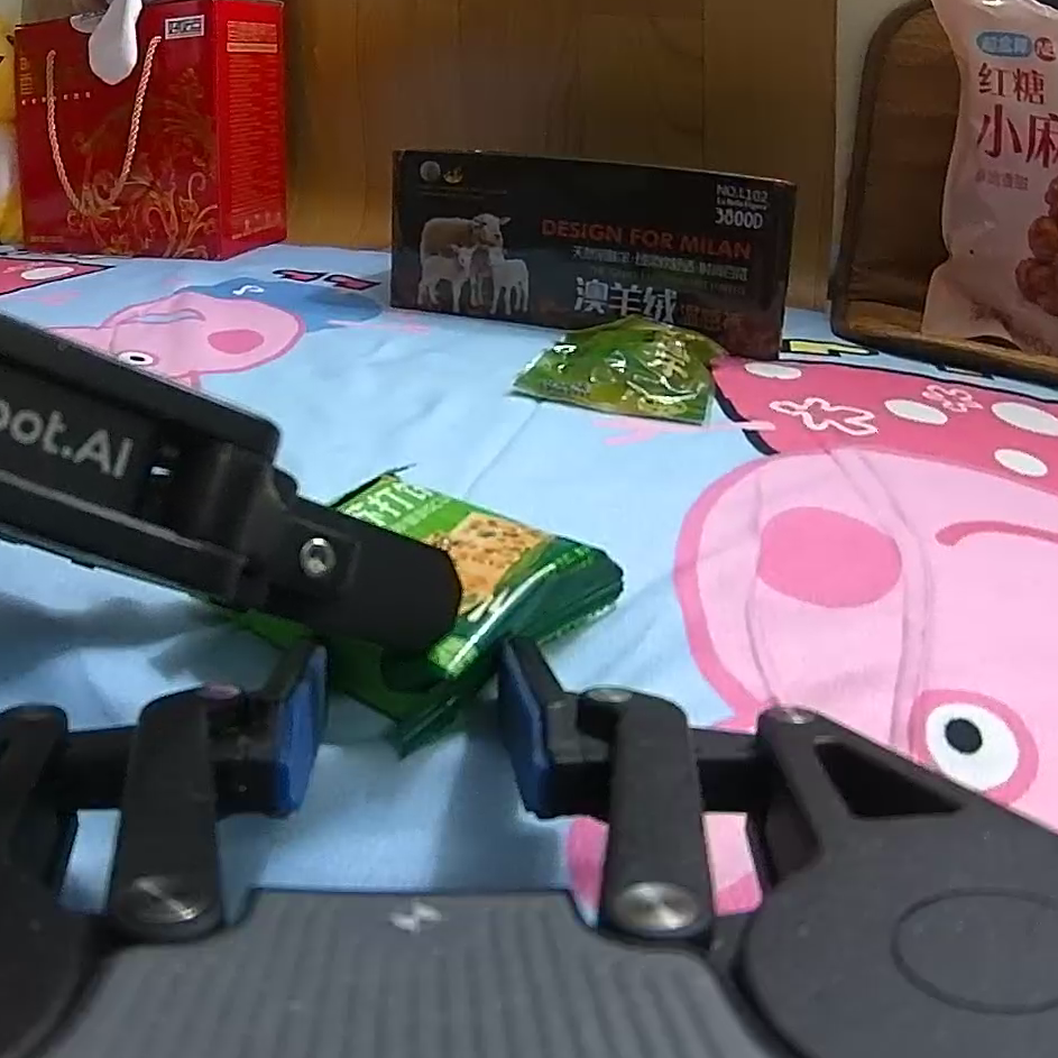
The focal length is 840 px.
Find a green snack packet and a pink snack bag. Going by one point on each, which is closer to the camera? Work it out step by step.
Green snack packet: pixel (633, 366), depth ≈ 31.5 cm
Pink snack bag: pixel (1032, 178), depth ≈ 35.4 cm
Comparison: 31.5 < 35.4
Closer: green snack packet
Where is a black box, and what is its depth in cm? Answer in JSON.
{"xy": [540, 239], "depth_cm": 39.4}
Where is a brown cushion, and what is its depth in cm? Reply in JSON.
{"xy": [908, 118], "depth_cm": 44.6}
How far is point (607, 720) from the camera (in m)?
0.10
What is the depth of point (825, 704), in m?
0.15
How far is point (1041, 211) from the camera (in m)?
0.36
